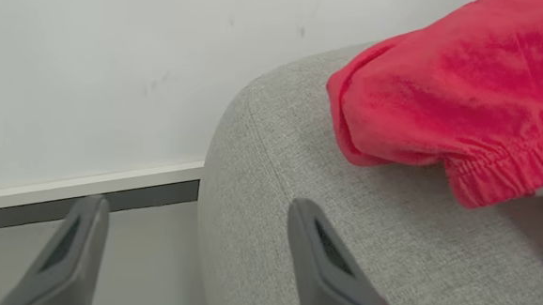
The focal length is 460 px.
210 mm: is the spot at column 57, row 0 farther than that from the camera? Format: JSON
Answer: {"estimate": true}
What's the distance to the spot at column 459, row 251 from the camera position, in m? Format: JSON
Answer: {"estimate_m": 0.195}
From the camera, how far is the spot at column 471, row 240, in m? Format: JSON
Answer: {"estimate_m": 0.198}
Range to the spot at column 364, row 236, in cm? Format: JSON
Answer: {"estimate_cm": 21.3}
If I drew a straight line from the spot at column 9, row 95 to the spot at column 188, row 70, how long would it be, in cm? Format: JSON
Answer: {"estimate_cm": 22.7}
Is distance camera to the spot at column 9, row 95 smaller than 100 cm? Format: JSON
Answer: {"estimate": true}
